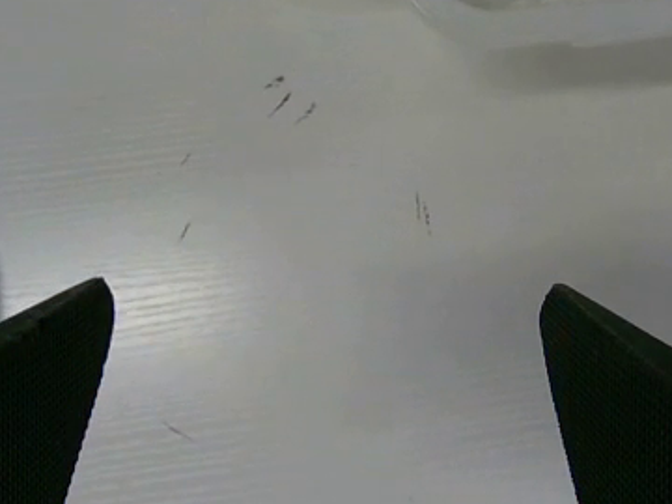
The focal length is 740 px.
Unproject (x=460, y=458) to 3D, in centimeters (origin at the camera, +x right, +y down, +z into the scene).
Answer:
(6.0, 9.9, 35.7)

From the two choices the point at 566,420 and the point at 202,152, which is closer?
the point at 566,420

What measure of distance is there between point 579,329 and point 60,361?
0.290 feet

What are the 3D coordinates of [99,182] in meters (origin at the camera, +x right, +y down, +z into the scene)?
(-0.119, -0.035, 0.369)

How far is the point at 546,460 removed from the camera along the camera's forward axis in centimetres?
35.5

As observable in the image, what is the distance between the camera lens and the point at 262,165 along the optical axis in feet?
1.202

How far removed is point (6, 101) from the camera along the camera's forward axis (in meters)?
0.372

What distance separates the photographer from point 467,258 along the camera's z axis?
36.1 cm

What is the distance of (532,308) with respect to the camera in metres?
0.359

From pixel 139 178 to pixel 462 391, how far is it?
0.191 meters

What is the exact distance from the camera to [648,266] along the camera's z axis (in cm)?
35.7

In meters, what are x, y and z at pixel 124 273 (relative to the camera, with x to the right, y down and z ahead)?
(-0.105, 0.010, 0.367)

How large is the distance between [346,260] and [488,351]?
8.2 centimetres

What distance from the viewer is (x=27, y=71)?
0.372 metres

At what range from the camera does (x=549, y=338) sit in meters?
0.145

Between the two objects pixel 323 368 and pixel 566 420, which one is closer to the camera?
pixel 566 420

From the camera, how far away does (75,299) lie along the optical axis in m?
0.135

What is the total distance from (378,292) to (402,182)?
0.056m

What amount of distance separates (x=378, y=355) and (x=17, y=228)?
19.1 cm

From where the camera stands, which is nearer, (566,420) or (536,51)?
(566,420)

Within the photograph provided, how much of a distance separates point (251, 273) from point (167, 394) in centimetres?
7.2
